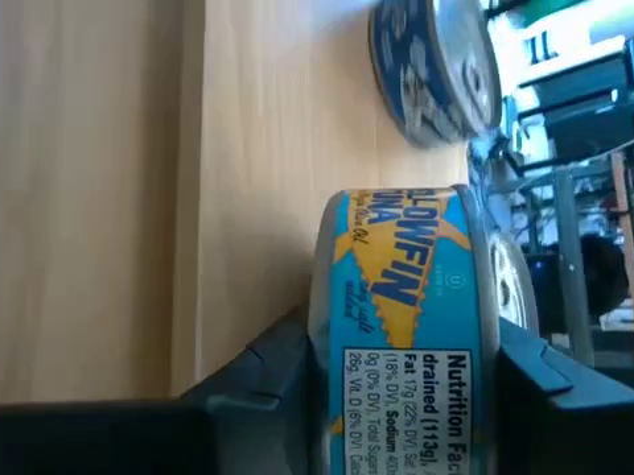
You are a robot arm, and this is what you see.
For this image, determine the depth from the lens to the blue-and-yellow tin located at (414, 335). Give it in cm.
Around 7.3cm.
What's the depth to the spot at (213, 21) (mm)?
Around 123mm.
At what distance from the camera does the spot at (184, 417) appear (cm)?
Around 3.6cm.
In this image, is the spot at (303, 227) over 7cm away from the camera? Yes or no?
Yes.
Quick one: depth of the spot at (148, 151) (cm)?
Around 15.0cm.
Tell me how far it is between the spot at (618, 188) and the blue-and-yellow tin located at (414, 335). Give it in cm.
Around 319.4cm.
